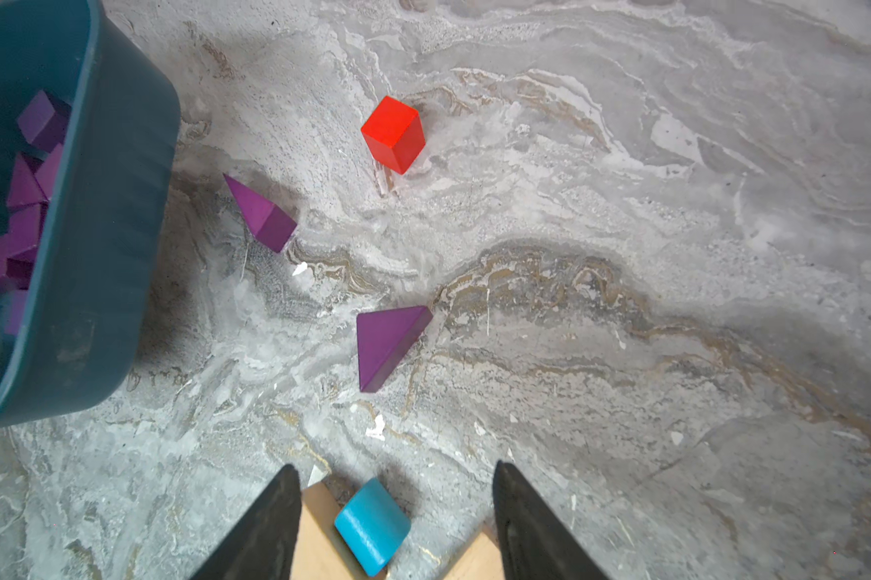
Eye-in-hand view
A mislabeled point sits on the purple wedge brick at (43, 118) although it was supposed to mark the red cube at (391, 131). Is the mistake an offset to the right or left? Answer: left
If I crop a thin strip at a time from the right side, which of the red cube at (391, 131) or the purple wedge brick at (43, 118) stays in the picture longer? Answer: the purple wedge brick
